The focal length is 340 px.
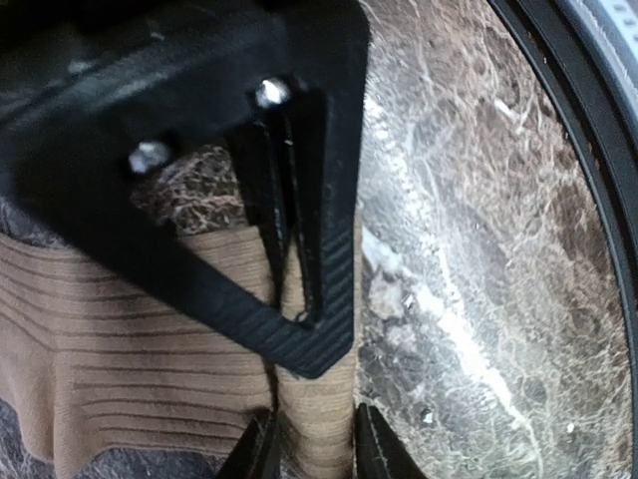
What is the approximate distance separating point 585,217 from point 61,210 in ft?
0.512

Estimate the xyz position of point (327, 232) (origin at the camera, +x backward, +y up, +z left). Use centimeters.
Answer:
(-6.8, 0.2, -0.3)

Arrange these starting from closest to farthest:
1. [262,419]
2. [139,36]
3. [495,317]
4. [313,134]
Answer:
[139,36]
[313,134]
[262,419]
[495,317]

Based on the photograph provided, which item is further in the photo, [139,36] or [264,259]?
[264,259]

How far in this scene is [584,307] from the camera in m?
0.103

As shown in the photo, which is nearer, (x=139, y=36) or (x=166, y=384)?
(x=139, y=36)

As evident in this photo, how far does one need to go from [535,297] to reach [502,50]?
9.8 cm

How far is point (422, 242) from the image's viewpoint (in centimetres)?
10.4

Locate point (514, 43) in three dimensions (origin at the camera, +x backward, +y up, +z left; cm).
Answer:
(-11.0, 8.3, -8.6)

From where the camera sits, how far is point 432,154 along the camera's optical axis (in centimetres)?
10.6

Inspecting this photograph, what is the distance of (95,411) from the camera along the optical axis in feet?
0.311

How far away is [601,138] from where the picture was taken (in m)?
0.107

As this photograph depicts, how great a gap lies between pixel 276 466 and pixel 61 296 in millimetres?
92

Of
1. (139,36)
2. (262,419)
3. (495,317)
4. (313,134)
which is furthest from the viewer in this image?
(495,317)

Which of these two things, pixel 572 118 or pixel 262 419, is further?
pixel 572 118

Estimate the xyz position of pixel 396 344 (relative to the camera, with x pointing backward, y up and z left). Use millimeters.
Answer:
(-102, -33, -27)

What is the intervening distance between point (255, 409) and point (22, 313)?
0.099 metres

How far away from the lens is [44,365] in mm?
96

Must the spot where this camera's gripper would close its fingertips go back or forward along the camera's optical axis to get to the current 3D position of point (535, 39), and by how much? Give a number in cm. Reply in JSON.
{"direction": "forward", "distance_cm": 1.8}

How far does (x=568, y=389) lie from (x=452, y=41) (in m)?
0.145

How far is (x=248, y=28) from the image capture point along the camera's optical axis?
3.9 cm

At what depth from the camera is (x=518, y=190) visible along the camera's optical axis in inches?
4.15

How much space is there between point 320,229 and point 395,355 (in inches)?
2.26

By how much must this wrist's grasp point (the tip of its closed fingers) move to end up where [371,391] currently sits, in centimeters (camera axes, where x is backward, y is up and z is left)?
(-0.9, 0.6, -1.7)

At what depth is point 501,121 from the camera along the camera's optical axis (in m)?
0.107

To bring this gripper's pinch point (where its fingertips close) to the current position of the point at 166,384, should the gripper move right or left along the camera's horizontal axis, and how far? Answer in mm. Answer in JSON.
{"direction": "left", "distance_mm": 48}

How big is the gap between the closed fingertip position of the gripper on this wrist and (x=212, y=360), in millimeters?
37
